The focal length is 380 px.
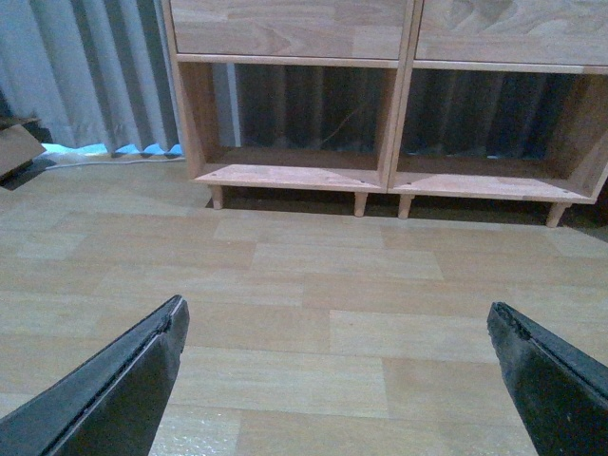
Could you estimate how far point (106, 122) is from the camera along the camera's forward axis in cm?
141.1

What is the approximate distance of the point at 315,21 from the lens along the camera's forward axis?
0.91 m

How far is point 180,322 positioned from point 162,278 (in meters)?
0.88

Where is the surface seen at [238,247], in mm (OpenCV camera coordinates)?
(-175, 39, 1029)

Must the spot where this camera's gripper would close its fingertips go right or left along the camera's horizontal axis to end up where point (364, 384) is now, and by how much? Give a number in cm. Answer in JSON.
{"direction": "right", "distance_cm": 10.2}

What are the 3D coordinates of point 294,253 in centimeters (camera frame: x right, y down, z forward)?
(-2.5, 5.4, 101.6)

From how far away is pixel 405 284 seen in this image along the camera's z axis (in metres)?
0.92

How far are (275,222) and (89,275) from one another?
507 millimetres

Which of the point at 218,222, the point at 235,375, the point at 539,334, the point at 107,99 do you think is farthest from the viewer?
the point at 107,99

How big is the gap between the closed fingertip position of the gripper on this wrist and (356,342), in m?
0.71

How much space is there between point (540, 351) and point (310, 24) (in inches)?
38.74

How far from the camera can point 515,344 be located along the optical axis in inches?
3.51

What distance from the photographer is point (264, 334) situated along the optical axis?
784 millimetres

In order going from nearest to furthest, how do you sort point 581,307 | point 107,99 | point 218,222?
point 581,307 → point 218,222 → point 107,99

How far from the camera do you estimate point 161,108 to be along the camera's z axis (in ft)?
4.51

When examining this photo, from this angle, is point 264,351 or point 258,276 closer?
point 264,351

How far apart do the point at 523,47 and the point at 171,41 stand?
869mm

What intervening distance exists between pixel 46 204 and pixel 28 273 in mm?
366

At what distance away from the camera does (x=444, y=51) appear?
0.92 metres

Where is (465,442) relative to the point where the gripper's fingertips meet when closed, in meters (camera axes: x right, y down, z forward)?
(0.251, 0.315, 0.501)

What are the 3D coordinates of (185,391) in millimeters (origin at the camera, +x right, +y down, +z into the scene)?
(-208, 281, 667)

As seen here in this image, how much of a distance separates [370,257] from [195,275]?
45.0 cm

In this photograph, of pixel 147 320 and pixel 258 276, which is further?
pixel 258 276

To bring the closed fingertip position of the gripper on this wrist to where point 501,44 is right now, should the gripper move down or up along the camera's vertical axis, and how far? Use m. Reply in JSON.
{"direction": "up", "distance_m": 0.475}

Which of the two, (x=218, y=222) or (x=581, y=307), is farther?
(x=218, y=222)

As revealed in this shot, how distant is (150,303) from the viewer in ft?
2.76

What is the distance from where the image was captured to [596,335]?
789 millimetres
